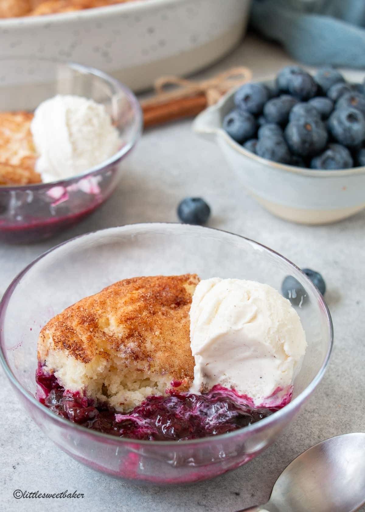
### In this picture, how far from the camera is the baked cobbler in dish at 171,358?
I'd say 31.2 centimeters.

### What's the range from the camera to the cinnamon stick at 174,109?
Close to 51.8 centimeters.

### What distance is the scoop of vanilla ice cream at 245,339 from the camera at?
Looks like 30.2 centimeters.

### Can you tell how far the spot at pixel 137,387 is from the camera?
About 31.5 centimeters from the camera.

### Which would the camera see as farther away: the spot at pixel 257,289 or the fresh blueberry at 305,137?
The fresh blueberry at 305,137 lies farther out.

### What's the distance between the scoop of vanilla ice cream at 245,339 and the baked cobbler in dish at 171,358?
Looks like 3.0 centimeters.

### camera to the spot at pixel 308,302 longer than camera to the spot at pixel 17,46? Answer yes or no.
No.

